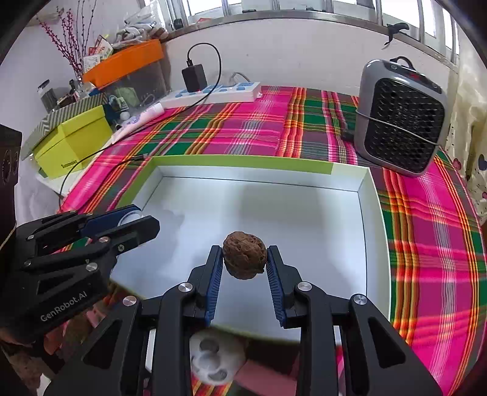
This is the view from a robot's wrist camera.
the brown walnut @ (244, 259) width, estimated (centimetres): 2.7
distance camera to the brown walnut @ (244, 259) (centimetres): 10.6
